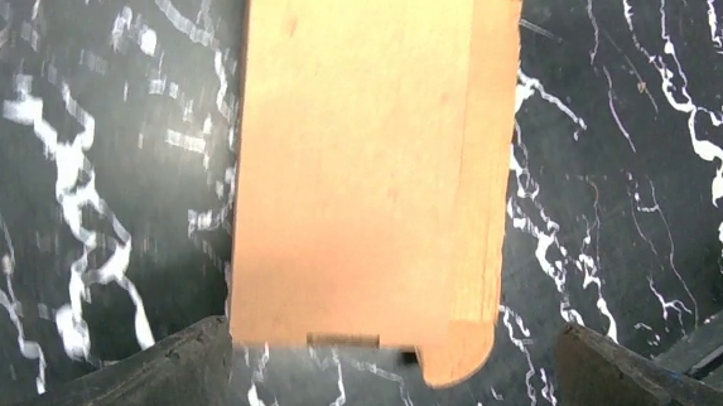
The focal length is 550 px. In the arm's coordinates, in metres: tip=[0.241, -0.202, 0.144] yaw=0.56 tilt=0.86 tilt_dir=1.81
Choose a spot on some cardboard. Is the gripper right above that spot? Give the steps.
Cardboard: at (377, 88)
Where the gripper would land: (328, 295)
Error right in the image ≈ 0.019 m
Error up in the image ≈ 0.084 m
Image right, in the arm's axes = (cos(yaw), sin(yaw)) = (cos(0.56), sin(0.56)) = (0.847, 0.531)
Image up, in the arm's axes = (-sin(yaw), cos(yaw)) = (-0.531, 0.847)
Move = error right × image right + error up × image up = 0.019 × (0.847, 0.531) + 0.084 × (-0.531, 0.847) = (-0.029, 0.081) m
New position = tip + move = (0.241, -0.202) + (-0.029, 0.081) = (0.212, -0.121) m
Length of the move = √((-0.029)² + 0.081²) = 0.086 m
Lined up (within 0.02 m)? 0.086 ≥ 0.02, so no
